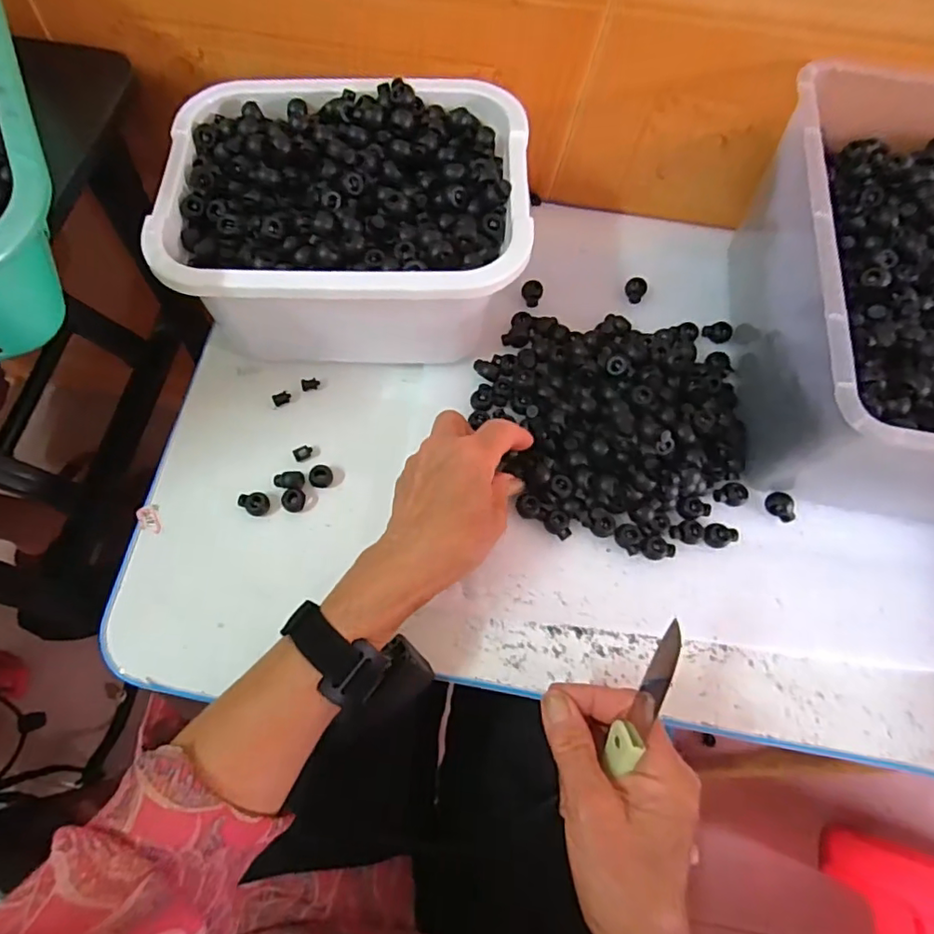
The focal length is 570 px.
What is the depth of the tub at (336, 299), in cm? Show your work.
Endpoints: (143, 225), (534, 225)
Actual size: about 30.1 cm
Size in the image = 534 - 143 = 391 px
Depth = focal length * actual size / size in the image = 570 * 30.1 / 391 = 43.9 cm
